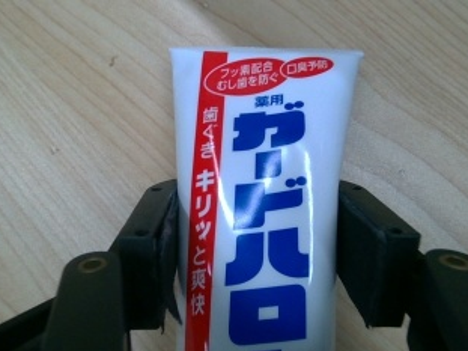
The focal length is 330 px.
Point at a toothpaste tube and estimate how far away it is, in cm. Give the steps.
Pixel: (264, 98)
Endpoints: (179, 204), (336, 204)
Size in pixels = 336 − 179 = 157 px
Actual size ≈ 3.9 cm
Depth = focal length × actual size / size in pixels = 330 × 3.9 / 157 = 8.2 cm
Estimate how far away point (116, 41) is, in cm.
11.9
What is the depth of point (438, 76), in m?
0.117
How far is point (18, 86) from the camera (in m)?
0.116
